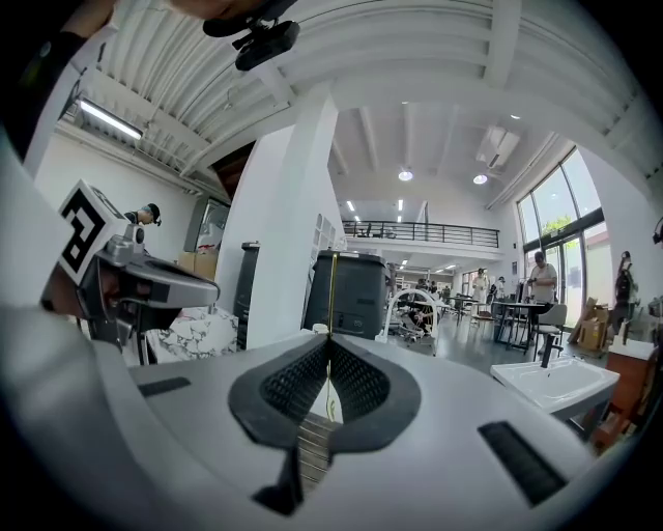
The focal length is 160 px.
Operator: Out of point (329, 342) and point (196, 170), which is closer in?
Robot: I'd say point (329, 342).
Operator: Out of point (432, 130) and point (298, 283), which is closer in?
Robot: I'd say point (298, 283).
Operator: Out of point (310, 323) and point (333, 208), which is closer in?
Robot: I'd say point (310, 323).
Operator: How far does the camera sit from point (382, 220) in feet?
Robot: Roughly 20.5 ft from the viewpoint.
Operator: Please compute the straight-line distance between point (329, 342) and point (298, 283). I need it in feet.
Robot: Roughly 2.7 ft in a straight line.
